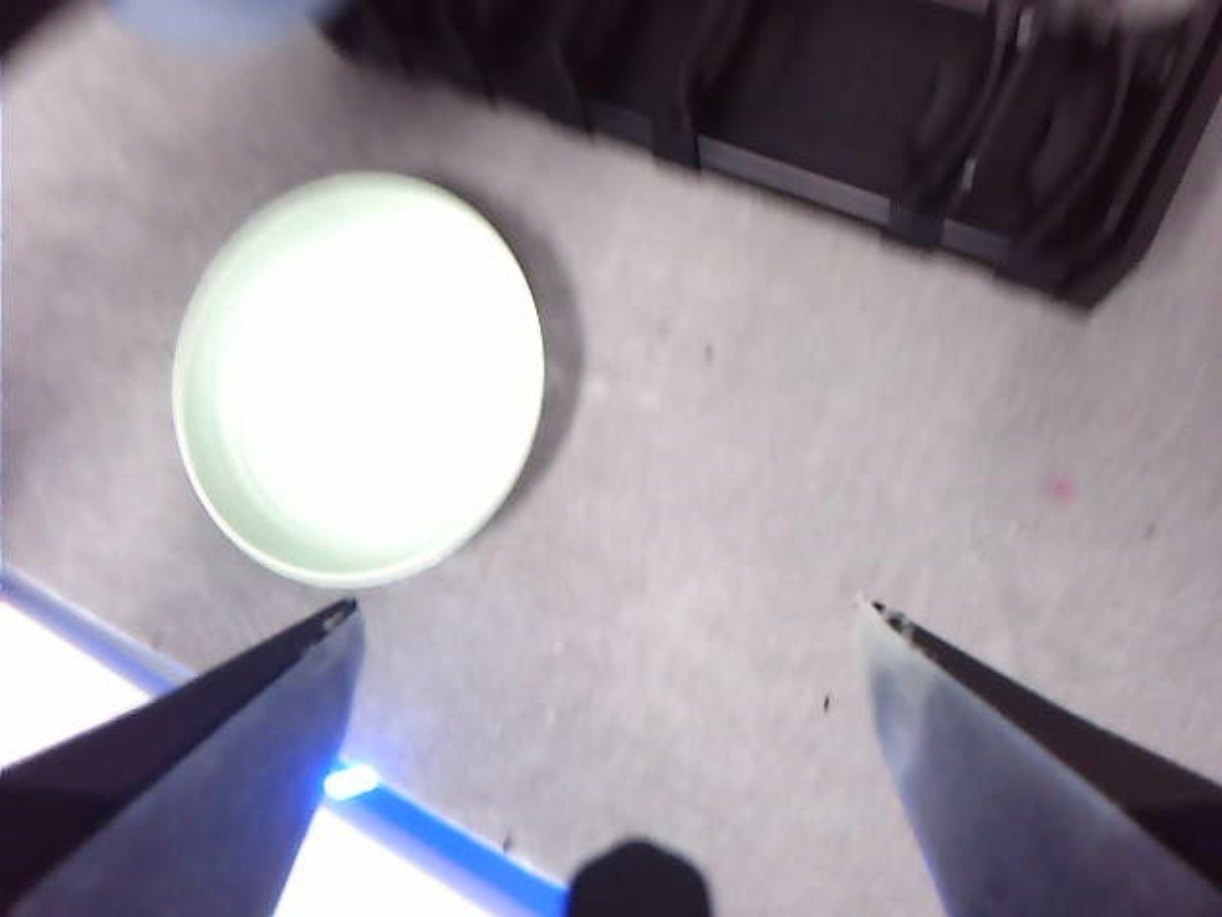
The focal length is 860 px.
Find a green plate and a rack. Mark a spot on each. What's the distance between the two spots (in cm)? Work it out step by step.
Green plate: pixel (358, 373), depth: about 44.7 cm
Rack: pixel (860, 98), depth: about 38.7 cm
Difference across the image: about 27.1 cm
Depth difference = 44.7 - 38.7 = 6.0 cm
Distance = sqrt(difference across the image^2 + depth difference^2) = sqrt(27.1^2 + 6.0^2) = 27.8 cm
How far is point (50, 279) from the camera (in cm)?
50.3
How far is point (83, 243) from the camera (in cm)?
50.0
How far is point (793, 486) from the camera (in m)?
0.386
